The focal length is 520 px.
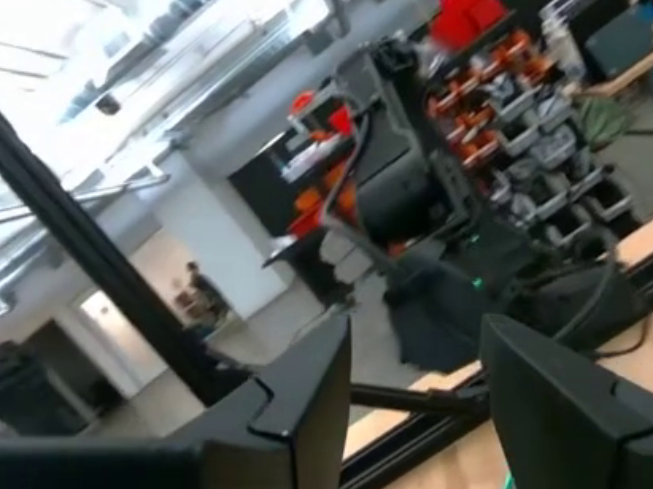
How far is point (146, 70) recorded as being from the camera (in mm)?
4214

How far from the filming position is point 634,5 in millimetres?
1872

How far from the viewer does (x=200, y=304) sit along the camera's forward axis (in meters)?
4.968

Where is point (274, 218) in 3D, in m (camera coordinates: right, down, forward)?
(-0.430, -0.219, 4.352)

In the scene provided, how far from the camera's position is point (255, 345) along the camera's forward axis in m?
4.966

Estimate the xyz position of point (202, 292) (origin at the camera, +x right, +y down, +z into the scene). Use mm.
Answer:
(-1161, 459, 4953)

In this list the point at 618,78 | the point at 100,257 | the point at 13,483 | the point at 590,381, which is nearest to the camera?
the point at 13,483

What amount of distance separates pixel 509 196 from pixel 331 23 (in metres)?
2.940

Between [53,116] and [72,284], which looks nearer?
[53,116]

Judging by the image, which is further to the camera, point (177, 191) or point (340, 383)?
point (177, 191)

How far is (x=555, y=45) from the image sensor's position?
2.097m

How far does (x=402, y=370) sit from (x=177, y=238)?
2.870 m

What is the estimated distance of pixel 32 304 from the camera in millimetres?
4584

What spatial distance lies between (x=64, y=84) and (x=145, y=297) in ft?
12.785

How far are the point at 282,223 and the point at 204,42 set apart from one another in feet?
5.217

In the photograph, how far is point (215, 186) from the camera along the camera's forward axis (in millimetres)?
4805

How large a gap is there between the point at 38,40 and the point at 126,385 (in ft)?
9.431

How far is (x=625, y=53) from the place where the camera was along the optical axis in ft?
6.238

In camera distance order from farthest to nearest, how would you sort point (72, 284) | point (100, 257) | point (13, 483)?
1. point (72, 284)
2. point (100, 257)
3. point (13, 483)

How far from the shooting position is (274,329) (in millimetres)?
4937

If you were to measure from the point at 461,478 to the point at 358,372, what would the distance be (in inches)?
110.16

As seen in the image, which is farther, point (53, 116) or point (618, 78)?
point (53, 116)

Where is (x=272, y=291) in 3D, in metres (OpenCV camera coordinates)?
(-0.499, 0.442, 4.894)
